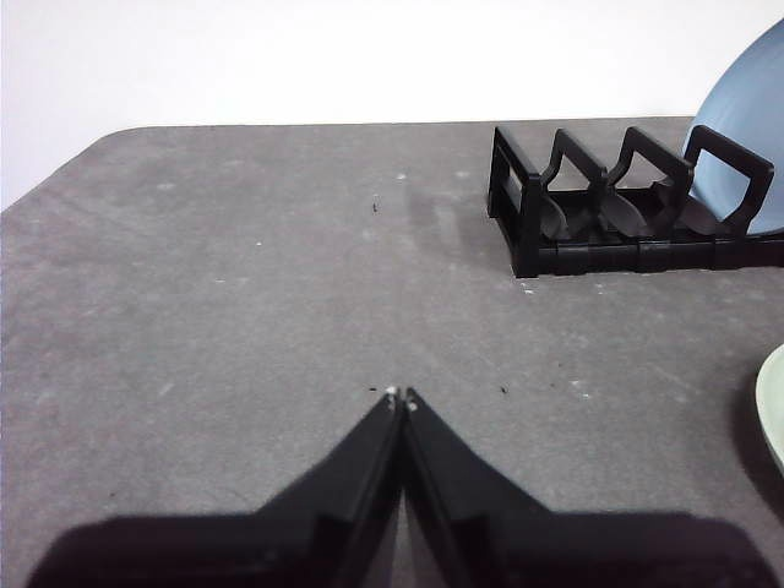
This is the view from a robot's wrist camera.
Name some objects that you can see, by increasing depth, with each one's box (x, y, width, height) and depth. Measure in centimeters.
- black dish rack: [488, 125, 296, 152]; 44.9 cm
- light blue plate: [691, 20, 93, 214]; 48.1 cm

